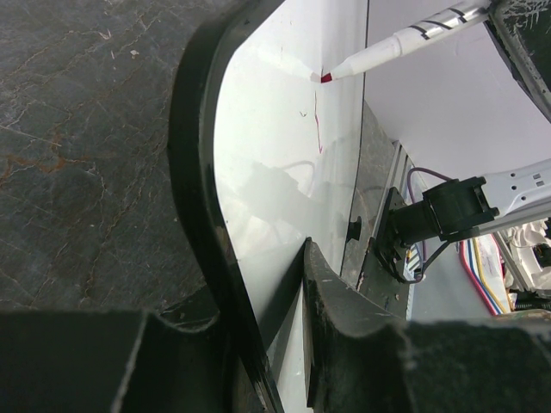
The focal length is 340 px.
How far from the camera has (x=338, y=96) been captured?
208 mm

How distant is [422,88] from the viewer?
2.348 feet

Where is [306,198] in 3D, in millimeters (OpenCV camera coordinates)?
(11, -4, 149)

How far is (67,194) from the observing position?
214mm

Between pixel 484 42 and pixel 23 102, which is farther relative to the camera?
pixel 484 42

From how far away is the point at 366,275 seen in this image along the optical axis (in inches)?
18.05

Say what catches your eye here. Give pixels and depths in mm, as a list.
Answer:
- short red stroke [316,129]: 160 mm

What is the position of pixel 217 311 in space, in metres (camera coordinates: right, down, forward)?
(-0.015, 0.024, 0.079)

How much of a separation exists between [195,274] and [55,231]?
0.100 metres

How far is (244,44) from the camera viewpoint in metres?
0.081

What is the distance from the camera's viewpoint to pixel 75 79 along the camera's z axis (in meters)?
0.245

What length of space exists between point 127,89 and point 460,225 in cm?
43.7

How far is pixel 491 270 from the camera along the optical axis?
95.4 centimetres

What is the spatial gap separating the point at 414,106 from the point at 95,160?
68.8 cm

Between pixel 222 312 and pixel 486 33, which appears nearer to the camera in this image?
pixel 222 312

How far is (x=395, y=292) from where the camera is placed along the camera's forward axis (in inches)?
19.64

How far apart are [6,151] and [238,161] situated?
0.628ft

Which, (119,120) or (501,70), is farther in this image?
(501,70)
